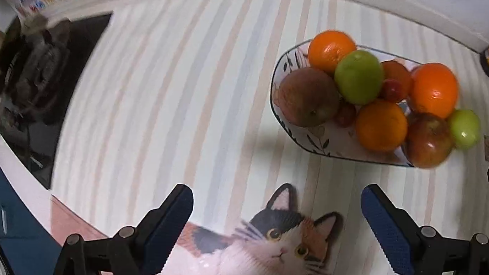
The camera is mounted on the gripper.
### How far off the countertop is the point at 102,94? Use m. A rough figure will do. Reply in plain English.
It's 0.00 metres up.

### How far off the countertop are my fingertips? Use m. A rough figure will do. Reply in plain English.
The drop is 0.12 metres.

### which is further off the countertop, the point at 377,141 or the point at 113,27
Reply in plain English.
It's the point at 377,141.

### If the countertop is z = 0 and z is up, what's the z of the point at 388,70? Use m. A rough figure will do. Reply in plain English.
It's 0.06 metres up.

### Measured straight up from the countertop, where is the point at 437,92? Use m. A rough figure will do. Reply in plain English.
It's 0.07 metres up.

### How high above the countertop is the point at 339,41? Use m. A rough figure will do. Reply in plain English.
It's 0.06 metres up.

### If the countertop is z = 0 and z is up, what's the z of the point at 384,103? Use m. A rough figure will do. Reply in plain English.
It's 0.05 metres up.

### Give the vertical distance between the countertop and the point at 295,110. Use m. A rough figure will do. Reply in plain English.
It's 0.05 metres up.

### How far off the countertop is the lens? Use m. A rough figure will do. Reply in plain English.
It's 0.26 metres up.

